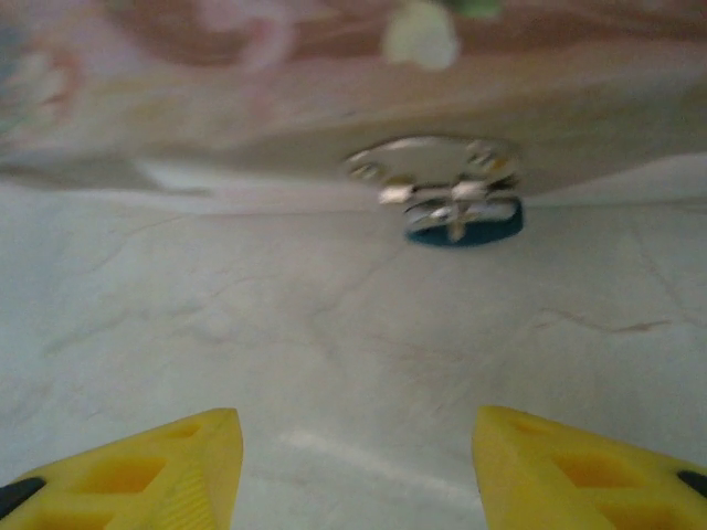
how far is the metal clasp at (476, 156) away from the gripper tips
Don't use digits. Six centimetres
